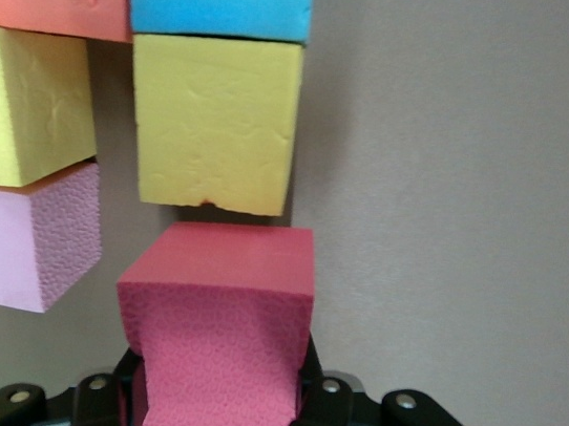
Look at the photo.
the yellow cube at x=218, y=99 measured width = 5.8 cm
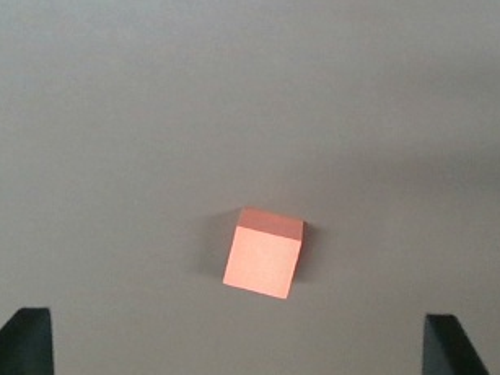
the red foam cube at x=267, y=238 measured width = 6.1 cm
